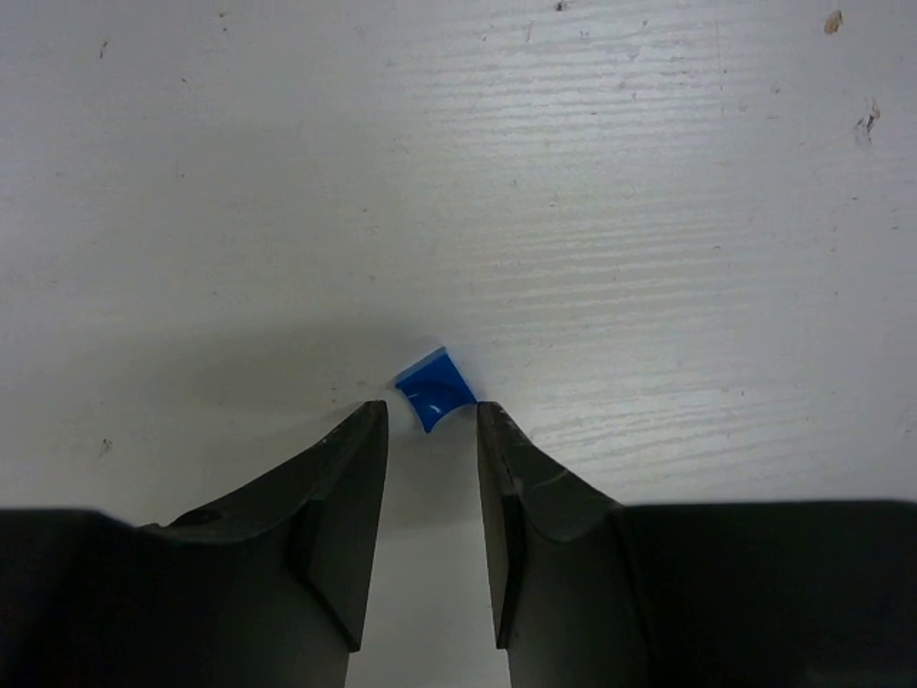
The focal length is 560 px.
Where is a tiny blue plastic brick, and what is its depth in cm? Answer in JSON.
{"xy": [434, 386], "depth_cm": 14.9}
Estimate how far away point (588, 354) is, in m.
0.153
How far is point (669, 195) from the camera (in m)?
0.147
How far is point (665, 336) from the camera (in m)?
0.154
